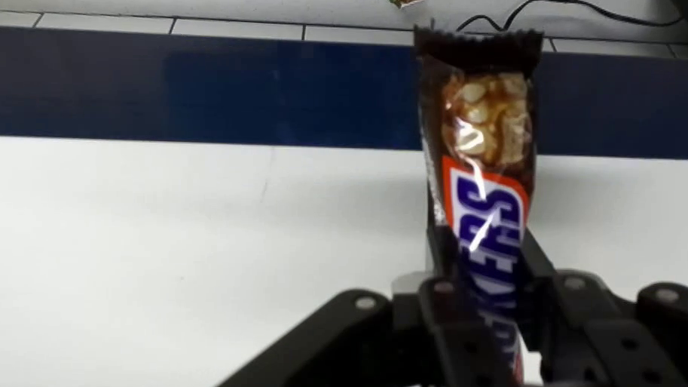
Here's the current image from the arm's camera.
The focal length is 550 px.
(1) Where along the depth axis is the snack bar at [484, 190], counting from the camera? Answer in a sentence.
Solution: Looking through the camera, the snack bar at [484, 190] is about 14 centimeters away.
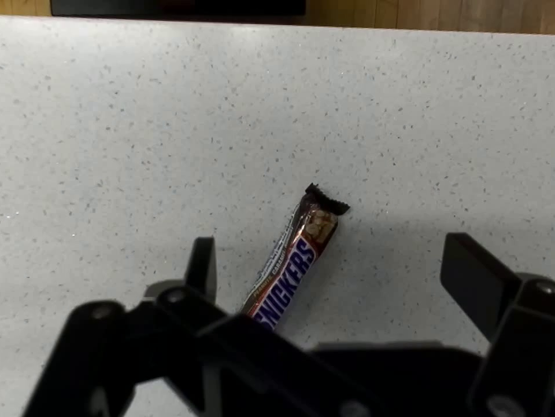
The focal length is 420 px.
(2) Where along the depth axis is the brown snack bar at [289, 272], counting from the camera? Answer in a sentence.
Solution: Looking through the camera, the brown snack bar at [289, 272] is about 30 centimeters away.
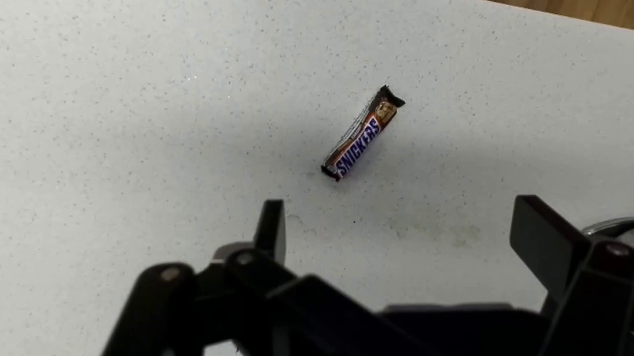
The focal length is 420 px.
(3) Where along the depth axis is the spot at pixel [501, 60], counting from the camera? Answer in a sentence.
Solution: Looking through the camera, the spot at pixel [501, 60] is about 50 centimeters away.
